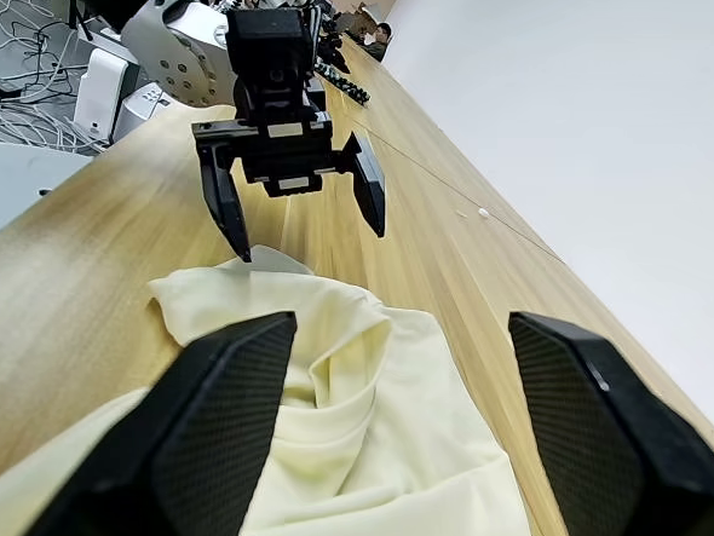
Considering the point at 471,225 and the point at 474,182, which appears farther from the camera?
the point at 474,182

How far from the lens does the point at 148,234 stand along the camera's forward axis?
26.4 centimetres

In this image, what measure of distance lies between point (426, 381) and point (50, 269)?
24.4 cm

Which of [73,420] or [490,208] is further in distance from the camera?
[490,208]

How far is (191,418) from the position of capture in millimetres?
57

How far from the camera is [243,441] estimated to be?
7.2cm

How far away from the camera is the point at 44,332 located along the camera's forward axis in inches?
6.92

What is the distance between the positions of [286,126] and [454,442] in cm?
23.5

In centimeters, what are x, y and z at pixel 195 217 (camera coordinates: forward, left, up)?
(30.3, 12.9, 4.0)

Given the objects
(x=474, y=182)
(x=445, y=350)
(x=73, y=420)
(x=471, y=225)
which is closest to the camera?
(x=73, y=420)

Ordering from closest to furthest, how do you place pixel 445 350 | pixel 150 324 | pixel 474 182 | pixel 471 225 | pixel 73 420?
pixel 73 420 < pixel 150 324 < pixel 445 350 < pixel 471 225 < pixel 474 182

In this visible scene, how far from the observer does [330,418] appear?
0.632 feet

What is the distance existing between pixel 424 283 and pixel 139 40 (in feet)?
1.05

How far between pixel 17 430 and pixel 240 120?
0.639ft

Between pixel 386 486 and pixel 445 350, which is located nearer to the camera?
pixel 386 486

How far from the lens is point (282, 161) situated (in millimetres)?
257

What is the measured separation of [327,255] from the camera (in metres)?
0.35

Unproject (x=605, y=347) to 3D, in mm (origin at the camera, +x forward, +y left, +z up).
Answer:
(68, -48, -15)

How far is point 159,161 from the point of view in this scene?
33.6 centimetres

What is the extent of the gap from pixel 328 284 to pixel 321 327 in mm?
31

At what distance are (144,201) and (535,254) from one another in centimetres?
77.0

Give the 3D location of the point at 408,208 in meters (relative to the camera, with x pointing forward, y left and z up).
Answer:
(0.572, -0.080, 0.091)

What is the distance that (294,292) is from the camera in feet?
0.81
